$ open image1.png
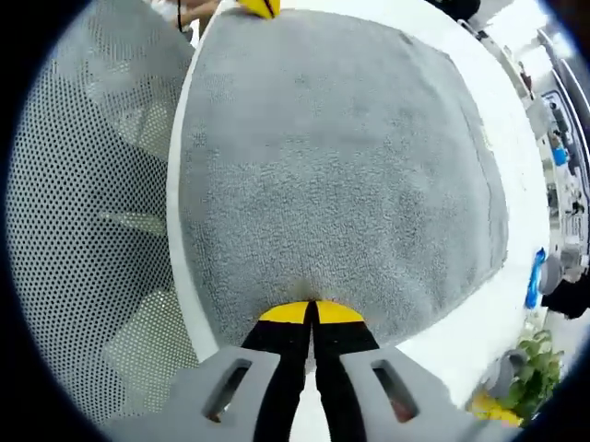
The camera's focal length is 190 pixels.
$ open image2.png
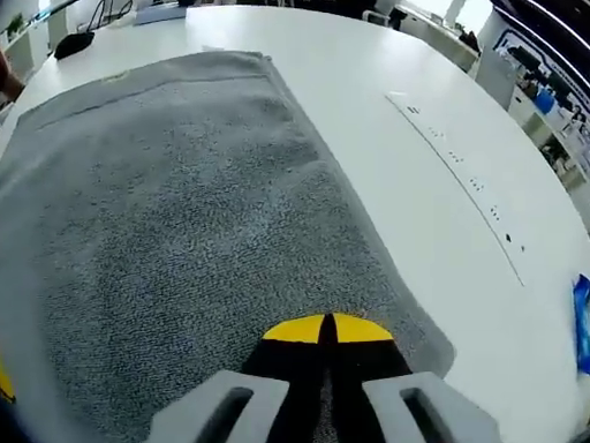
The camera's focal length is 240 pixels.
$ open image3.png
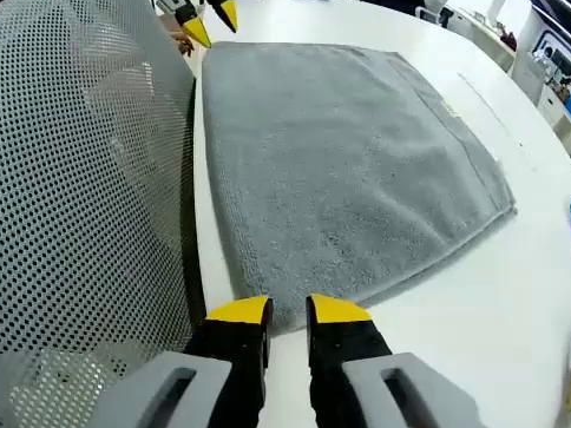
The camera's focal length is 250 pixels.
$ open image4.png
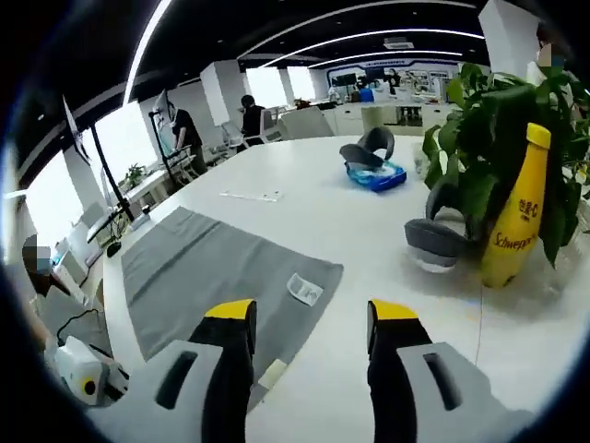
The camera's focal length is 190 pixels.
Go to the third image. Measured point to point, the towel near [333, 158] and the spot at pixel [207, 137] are 11.8 centimeters apart.
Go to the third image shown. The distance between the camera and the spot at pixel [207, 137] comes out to 21.5 centimeters.
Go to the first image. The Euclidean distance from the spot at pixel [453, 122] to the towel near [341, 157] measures 17.1 centimeters.
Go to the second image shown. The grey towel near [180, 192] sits 13.1 centimeters from the camera.
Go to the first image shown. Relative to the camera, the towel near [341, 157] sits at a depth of 12.8 centimeters.
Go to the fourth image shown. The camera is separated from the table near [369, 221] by 34.8 centimeters.
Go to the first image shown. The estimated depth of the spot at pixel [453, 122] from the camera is 16.2 centimeters.
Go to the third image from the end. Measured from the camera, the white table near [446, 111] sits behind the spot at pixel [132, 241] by 18.9 centimeters.
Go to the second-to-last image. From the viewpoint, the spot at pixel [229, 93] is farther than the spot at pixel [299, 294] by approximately 8.1 centimeters.
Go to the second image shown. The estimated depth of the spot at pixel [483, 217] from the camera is 19.3 centimeters.
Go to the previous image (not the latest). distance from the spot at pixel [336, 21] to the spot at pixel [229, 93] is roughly 37.5 centimeters
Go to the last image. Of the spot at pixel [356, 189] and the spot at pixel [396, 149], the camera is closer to the spot at pixel [356, 189].
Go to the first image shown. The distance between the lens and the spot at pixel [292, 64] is 12.8 centimeters.
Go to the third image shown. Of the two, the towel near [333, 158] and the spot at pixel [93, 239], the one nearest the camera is the spot at pixel [93, 239].
